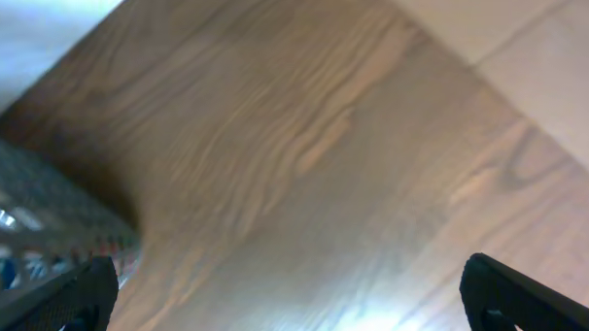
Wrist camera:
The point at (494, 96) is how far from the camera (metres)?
0.435 m.
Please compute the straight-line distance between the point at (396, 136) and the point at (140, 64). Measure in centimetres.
36.2 cm.
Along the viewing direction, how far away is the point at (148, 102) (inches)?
16.7 in.
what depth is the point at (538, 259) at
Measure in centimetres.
41.3 cm.
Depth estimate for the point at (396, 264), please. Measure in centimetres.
40.8 cm.
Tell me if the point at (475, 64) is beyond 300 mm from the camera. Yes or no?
Yes.
